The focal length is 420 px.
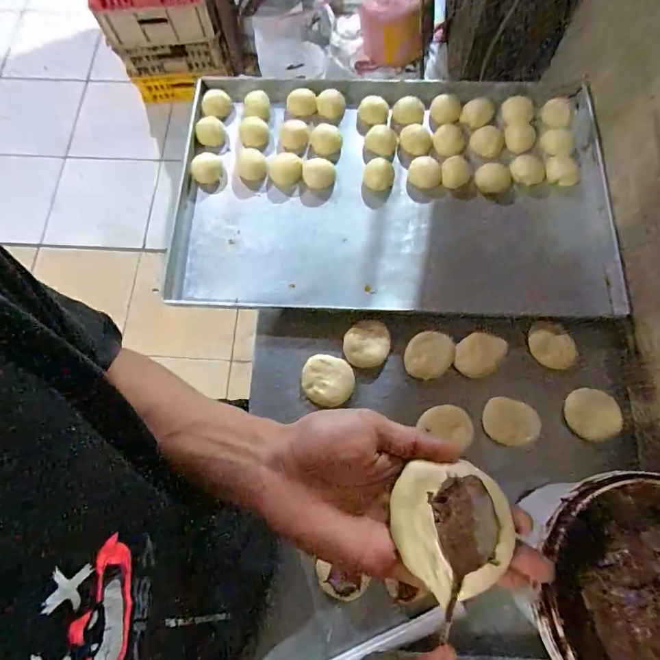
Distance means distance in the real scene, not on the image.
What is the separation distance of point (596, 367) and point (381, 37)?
3.007ft

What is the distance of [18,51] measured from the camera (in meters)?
2.106

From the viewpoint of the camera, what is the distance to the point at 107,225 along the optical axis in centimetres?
163.9

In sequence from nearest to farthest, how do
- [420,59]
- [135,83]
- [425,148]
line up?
1. [425,148]
2. [420,59]
3. [135,83]

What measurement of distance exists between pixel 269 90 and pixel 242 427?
27.78 inches

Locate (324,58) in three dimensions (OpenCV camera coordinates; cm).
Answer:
(-1.2, -65.7, 100.8)

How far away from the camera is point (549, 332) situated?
2.064 ft

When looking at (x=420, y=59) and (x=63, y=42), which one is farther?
(x=63, y=42)

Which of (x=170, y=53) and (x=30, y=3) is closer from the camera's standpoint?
(x=170, y=53)

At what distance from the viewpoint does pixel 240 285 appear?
2.240 ft

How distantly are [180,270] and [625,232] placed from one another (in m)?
0.695

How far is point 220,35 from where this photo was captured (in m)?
1.553

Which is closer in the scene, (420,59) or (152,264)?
(420,59)

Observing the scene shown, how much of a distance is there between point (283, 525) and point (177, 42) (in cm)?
187.5

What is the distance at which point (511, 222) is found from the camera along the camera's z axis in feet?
2.256

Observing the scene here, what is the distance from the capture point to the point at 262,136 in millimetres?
763

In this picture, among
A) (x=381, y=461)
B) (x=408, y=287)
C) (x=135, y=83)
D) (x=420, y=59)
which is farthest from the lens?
(x=135, y=83)

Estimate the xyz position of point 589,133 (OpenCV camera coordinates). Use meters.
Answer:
(0.466, -0.353, 0.749)

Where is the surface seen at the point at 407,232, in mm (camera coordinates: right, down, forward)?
(128, -162, 692)

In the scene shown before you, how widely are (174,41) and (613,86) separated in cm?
154.2

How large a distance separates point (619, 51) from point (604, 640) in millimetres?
863

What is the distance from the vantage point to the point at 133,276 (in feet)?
5.384

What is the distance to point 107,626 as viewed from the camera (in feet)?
0.673
